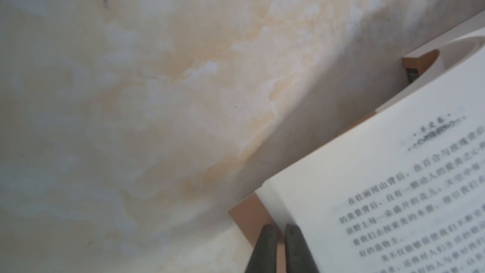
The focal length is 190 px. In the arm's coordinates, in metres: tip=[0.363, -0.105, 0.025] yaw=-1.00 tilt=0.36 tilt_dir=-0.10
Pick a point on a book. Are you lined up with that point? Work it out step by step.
Book: at (415, 201)
Going straight down, the gripper lands at: (270, 222)
Error right in the picture ≈ 0.058 m
Error up in the picture ≈ 0.016 m
Picture right, in the arm's axes = (cos(yaw), sin(yaw)) = (cos(-1.00), sin(-1.00)) = (0.540, -0.841)
Picture up, in the arm's axes = (-sin(yaw), cos(yaw)) = (0.841, 0.540)
Move = error right × picture right + error up × picture up = 0.058 × (0.540, -0.841) + 0.016 × (0.841, 0.540) = (0.045, -0.040) m
Target = tip + move = (0.363, -0.105) + (0.045, -0.040) = (0.408, -0.145) m
Distance to move = √(0.045² + (-0.040)²) = 0.060 m
Lined up (within 0.02 m)? 0.060 ≥ 0.02, so no
